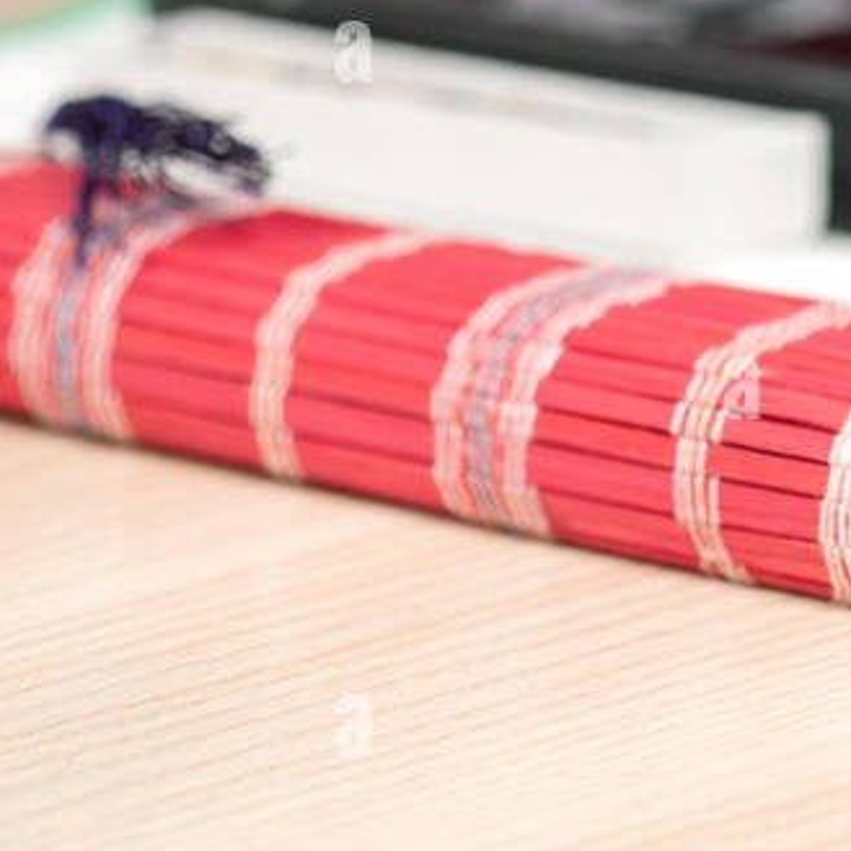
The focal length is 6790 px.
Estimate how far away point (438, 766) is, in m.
0.644
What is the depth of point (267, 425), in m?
0.707
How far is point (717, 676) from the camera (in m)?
0.661
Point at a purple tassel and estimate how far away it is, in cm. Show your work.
Location: (146, 159)
Edge pixels: (42, 135), (265, 161)
Size in pixels = √((265 − 42)² + (161 − 135)²) = 225 px
Physical size ≈ 2.4 cm
Depth = focal length × physical size / size in pixels = 6790 × 2.4 / 225 = 72.4 cm
